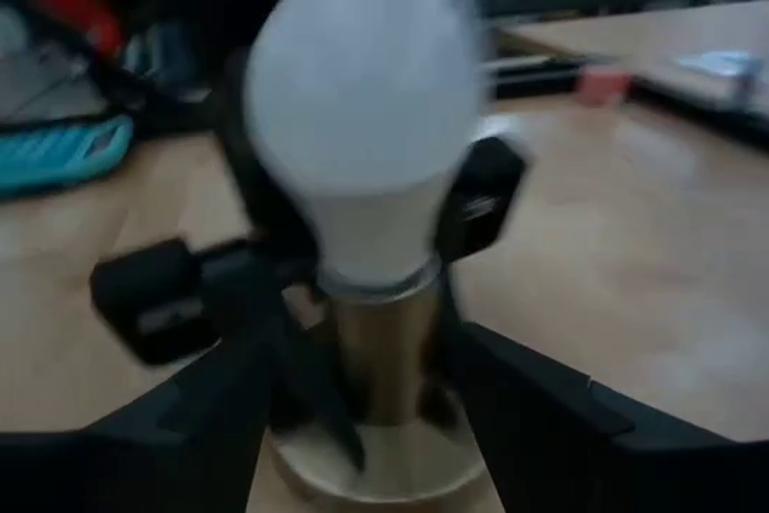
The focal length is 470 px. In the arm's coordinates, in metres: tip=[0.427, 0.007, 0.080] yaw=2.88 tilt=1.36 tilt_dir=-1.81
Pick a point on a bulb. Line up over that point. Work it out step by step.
Bulb: at (365, 136)
Spot straight below the gripper: below the picture
Error right in the picture ≈ 0.004 m
Error up in the picture ≈ 0.021 m
Picture right, in the arm's axes = (cos(yaw), sin(yaw)) = (cos(2.88), sin(2.88)) = (-0.966, 0.259)
Picture up, in the arm's axes = (-sin(yaw), cos(yaw)) = (-0.259, -0.966)
Move = error right × picture right + error up × picture up = 0.004 × (-0.966, 0.259) + 0.021 × (-0.259, -0.966) = (-0.009, -0.019) m
New position = tip + move = (0.427, 0.007) + (-0.009, -0.019) = (0.418, -0.012) m
Length of the move = √((-0.009)² + (-0.019)²) = 0.021 m
Lined up to begin with (within 0.02 m)? 0.021 ≥ 0.02, so no
